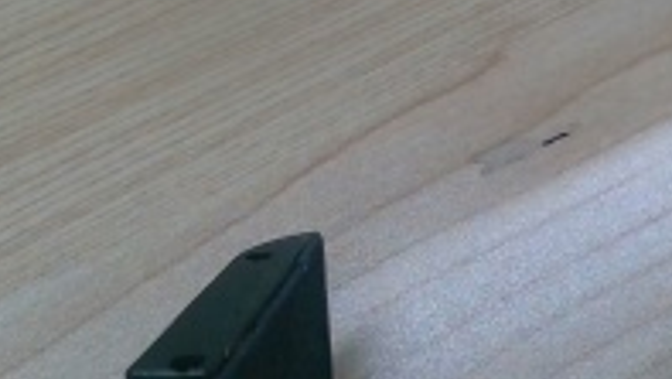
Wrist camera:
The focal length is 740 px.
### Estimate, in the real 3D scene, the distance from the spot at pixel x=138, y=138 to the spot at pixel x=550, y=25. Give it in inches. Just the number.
3.0

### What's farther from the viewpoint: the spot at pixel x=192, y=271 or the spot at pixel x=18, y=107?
spot at pixel x=18, y=107

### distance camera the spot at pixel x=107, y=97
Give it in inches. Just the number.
5.6

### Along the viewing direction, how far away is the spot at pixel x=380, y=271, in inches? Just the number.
4.5

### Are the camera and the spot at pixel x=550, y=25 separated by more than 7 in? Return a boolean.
False

